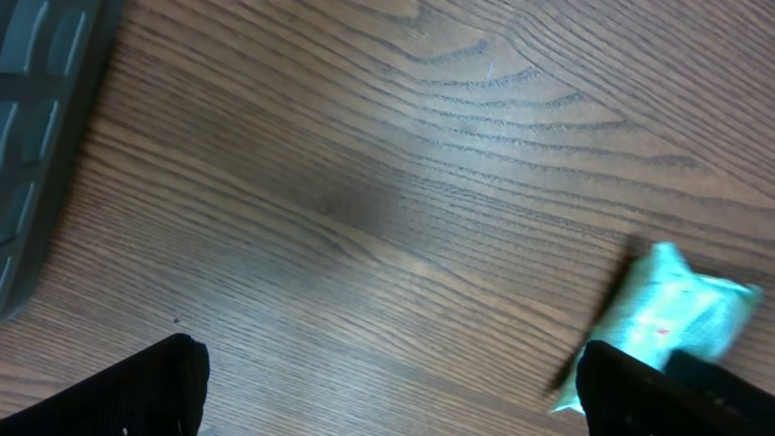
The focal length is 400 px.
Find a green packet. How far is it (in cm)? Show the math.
Location: (679, 309)
Opposite edges: (623, 287), (731, 342)
Apparent size = sqrt((731 - 623)^2 + (342 - 287)^2) = 121 px
Real size: about 7.2 cm
Depth = focal length * real size / apparent size = 400 * 7.2 / 121 = 23.8 cm
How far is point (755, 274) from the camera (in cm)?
25.8
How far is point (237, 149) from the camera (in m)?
0.21
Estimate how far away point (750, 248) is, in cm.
25.3
